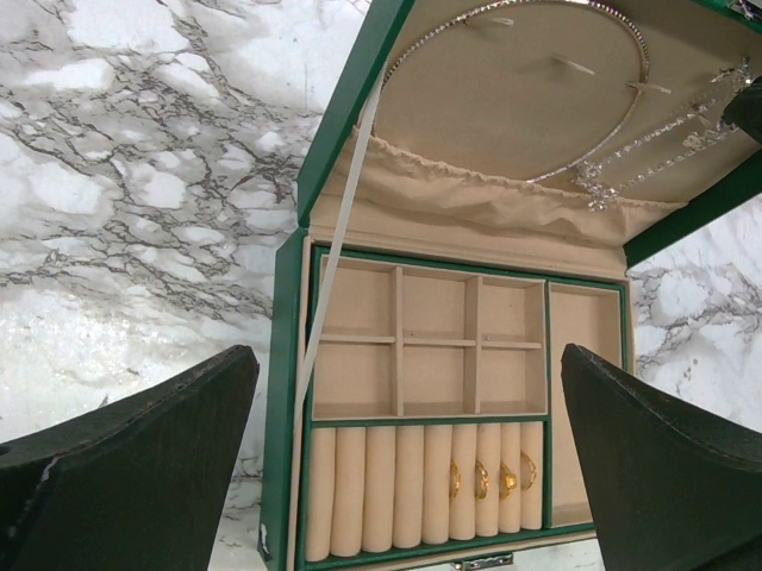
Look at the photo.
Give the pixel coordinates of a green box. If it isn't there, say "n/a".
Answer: (286, 357)
